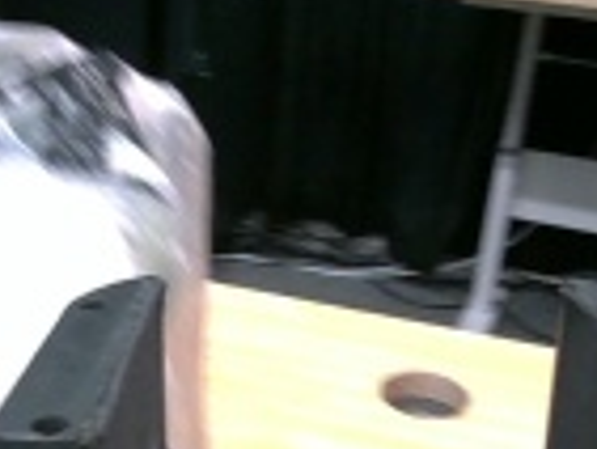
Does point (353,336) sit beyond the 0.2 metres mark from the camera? yes
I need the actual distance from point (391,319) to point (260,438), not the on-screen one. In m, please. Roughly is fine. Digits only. 0.16
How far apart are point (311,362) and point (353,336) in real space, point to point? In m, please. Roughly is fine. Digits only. 0.04
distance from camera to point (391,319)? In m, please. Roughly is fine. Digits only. 0.58
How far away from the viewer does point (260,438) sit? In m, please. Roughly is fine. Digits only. 0.45
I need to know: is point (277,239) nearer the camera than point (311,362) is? no
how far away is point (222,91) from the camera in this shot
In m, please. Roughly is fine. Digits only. 2.03
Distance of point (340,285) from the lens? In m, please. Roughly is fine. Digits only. 2.09
